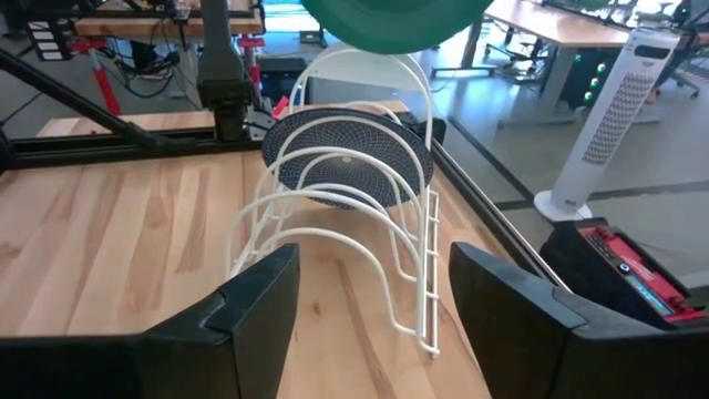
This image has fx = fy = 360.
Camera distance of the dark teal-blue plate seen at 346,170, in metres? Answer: 0.45 m
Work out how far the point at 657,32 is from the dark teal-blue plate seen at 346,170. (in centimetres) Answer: 159 cm
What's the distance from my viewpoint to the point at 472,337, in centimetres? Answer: 9 cm
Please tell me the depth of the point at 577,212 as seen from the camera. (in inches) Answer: 74 in
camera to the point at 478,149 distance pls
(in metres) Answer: 2.43 m
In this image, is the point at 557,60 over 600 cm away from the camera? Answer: no
